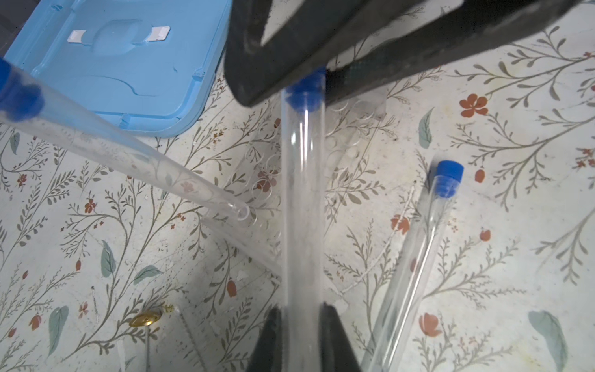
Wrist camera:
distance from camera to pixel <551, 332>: 5.7 inches.
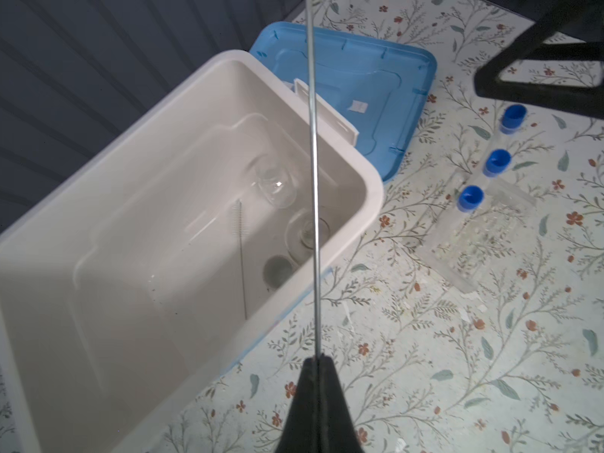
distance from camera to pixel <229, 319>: 14.5 inches.
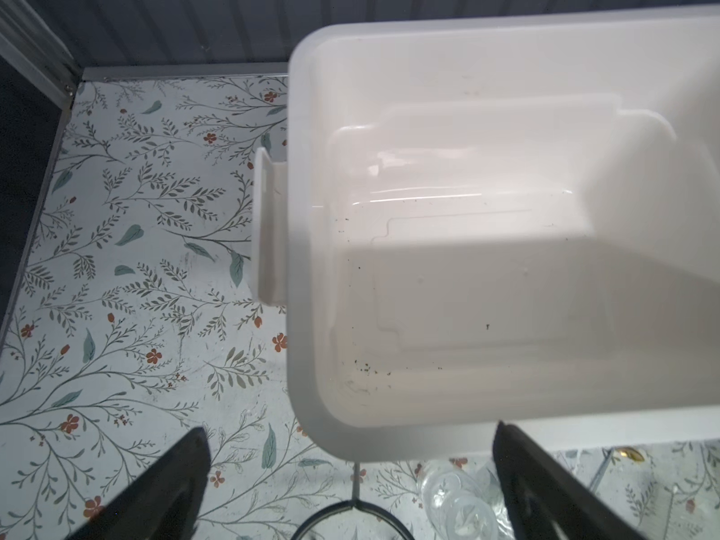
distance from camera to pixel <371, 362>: 11.9 inches.
